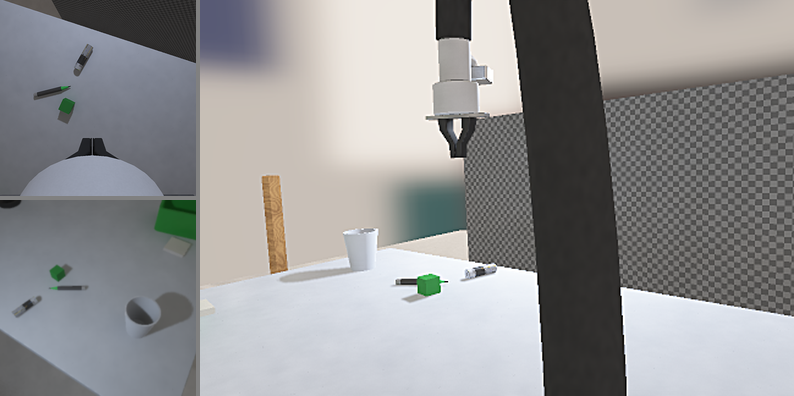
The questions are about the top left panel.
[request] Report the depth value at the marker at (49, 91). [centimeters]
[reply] It's roughly 34.0 centimeters from the lens.
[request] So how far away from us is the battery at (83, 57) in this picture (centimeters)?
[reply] About 32.4 centimeters from the camera.
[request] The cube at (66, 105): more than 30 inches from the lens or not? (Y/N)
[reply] N
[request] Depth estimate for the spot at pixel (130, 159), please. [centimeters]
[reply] Depth: 37.7 centimeters.
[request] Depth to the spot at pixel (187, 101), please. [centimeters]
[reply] 35.8 centimeters or so.
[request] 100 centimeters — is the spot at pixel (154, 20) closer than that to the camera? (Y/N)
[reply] Y
